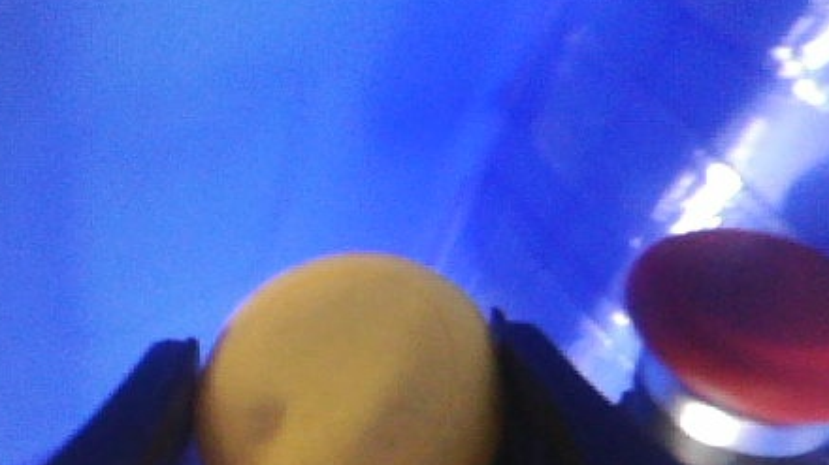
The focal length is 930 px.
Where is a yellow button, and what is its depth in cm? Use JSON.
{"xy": [347, 413], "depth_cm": 10.3}
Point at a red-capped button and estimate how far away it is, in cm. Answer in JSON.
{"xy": [762, 324], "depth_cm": 13.2}
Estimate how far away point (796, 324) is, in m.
0.132
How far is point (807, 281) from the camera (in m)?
0.138
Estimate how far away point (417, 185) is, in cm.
20.4
